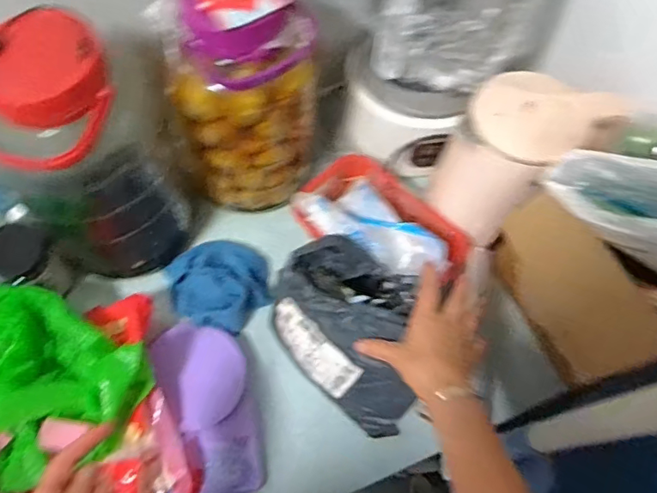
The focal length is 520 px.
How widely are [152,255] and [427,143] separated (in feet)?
1.383

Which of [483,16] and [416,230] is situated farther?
[416,230]

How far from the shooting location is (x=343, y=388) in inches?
25.48

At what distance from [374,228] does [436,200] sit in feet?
0.405

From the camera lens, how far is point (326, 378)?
647mm

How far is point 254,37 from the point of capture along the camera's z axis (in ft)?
1.771

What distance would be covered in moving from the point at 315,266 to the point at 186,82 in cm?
26.8

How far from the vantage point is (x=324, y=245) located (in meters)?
0.644

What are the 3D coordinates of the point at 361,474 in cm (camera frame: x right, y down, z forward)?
(4.2, 30.5, 70.9)

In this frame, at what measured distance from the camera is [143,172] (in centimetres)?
59.1

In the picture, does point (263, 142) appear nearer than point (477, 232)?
Yes

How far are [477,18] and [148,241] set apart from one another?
18.90 inches

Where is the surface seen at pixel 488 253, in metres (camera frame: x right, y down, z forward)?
(0.223, 0.010, 0.776)

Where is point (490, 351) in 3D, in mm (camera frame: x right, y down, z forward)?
(217, 143, 744)

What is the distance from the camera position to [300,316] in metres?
0.633

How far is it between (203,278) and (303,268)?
0.561ft

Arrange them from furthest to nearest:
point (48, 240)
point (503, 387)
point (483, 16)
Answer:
point (503, 387) → point (48, 240) → point (483, 16)

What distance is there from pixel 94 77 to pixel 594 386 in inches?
23.35

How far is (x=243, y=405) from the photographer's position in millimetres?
658

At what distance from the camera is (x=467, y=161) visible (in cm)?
66.1

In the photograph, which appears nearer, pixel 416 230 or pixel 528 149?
pixel 528 149

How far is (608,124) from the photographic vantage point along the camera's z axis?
25.15 inches

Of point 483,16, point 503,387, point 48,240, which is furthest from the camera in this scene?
point 503,387
